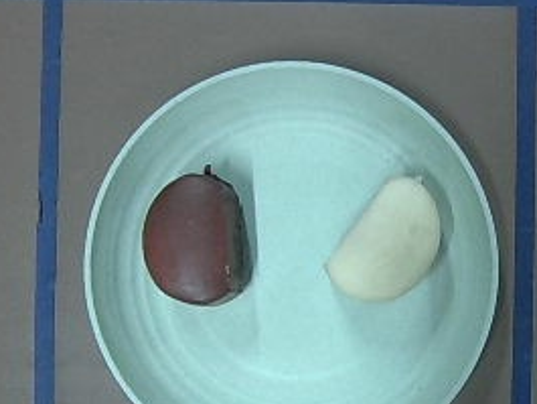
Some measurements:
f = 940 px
Roughly how long would you say the cream bun near (386, 242) is? No need to be exact. 60 mm
How far should the jaws open to grab the cream bun near (386, 242)? No need to be exact. 42 mm
Estimate the true distance between the brown bun near (197, 238) and the cream bun near (386, 242). No need to be exact. 88 mm
